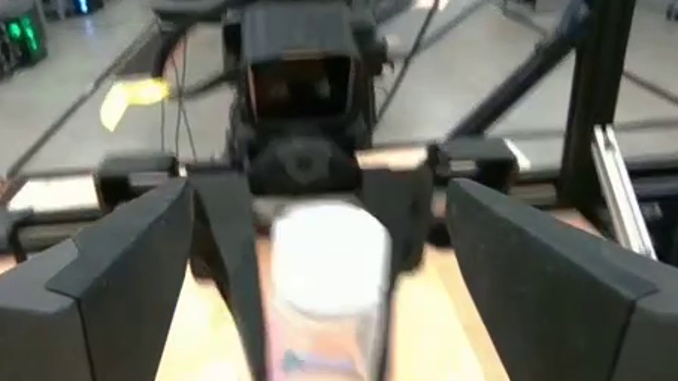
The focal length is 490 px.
Find the gripper displacement, left-right and up-down in the camera view, that aligns it with the white cap at <330, 236>. Give it in centimetres. Positive means right and up.

(0.6, -2.1)

i need the depth for the white cap at <330, 236>
Give it in centimetres.

13.5

